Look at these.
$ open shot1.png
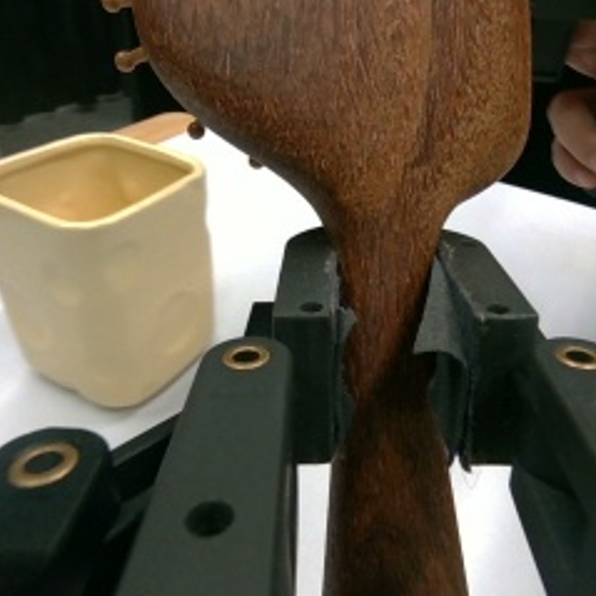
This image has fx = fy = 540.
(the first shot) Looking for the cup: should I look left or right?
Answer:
left
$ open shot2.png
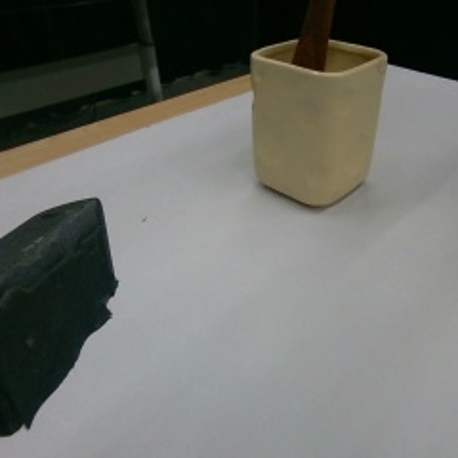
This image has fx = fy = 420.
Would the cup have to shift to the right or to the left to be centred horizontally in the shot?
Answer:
left
